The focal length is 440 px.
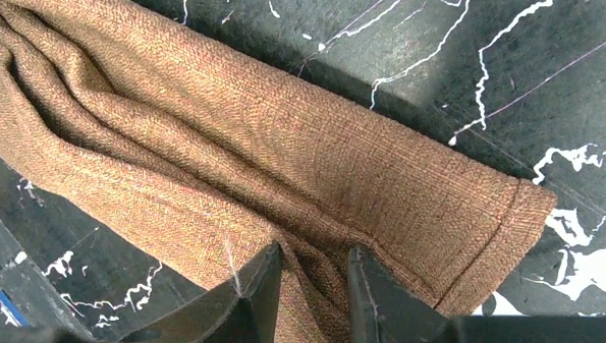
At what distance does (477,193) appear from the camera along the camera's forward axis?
0.385 ft

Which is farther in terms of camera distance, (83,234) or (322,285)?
(83,234)

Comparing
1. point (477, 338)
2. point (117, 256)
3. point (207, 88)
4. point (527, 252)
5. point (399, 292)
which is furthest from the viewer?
point (117, 256)

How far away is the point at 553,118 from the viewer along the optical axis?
0.11m

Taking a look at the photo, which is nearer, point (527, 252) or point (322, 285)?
point (527, 252)

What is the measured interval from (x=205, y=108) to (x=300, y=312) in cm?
7.4

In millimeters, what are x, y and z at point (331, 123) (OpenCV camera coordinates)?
(8, -14, 128)

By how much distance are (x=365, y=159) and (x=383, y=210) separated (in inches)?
0.67

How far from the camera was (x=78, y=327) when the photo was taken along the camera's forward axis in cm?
28.3

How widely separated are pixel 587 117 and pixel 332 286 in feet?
0.29

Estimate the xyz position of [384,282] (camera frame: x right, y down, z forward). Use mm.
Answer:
(20, 27, 104)

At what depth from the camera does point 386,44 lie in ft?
0.41

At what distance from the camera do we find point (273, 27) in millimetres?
140

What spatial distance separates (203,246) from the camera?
160 millimetres

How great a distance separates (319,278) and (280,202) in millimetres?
28

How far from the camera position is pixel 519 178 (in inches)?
4.63

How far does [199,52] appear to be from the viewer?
5.43 inches
